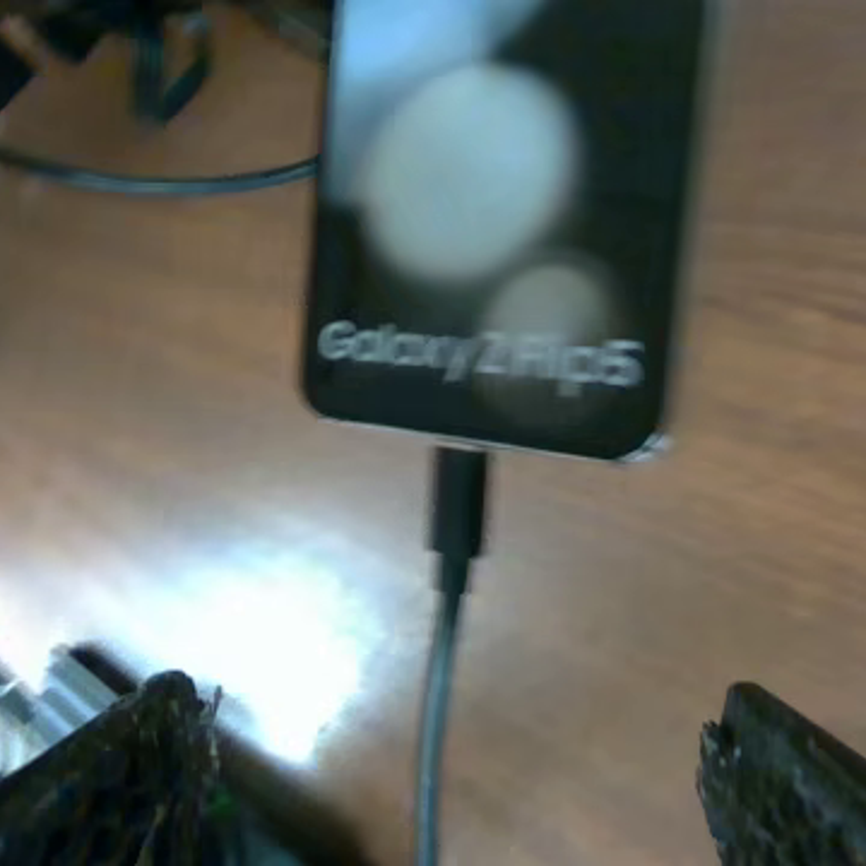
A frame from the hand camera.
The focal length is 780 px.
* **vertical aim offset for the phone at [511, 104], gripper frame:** Up 6.7 centimeters.
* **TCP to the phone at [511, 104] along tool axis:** 6.3 centimeters.
